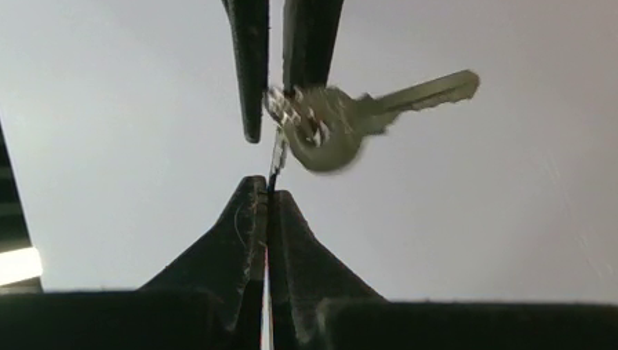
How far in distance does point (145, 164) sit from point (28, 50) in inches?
10.08

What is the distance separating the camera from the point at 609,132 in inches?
25.33

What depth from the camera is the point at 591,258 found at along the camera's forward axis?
0.651 meters

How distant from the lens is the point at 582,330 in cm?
3.6

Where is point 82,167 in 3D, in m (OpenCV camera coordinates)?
(-0.313, -0.010, 0.804)

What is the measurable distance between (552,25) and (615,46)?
6.7 centimetres

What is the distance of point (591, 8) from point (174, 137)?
511 millimetres

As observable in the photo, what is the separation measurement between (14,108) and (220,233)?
84.2 centimetres

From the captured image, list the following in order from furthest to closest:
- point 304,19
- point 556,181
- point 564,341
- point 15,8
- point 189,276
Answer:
point 15,8 → point 556,181 → point 304,19 → point 189,276 → point 564,341

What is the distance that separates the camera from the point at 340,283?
8.8 cm

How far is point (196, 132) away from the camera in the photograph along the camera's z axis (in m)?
0.760

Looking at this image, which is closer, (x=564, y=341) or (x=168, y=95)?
(x=564, y=341)

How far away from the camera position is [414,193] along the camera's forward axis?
0.695 meters

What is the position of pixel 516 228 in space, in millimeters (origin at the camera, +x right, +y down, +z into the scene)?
(224, 56, 669)

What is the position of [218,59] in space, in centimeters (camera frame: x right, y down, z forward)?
(-11.7, -14.8, 75.0)

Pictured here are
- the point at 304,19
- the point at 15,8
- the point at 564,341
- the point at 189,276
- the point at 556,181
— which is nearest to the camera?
the point at 564,341

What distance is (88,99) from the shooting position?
2.624 feet

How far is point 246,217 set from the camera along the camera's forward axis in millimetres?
116

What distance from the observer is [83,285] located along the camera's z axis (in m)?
0.807

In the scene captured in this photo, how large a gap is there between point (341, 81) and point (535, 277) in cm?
30.4

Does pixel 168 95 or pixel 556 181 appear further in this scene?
pixel 168 95

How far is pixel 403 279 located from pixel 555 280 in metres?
0.159

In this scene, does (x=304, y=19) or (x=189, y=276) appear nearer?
(x=189, y=276)
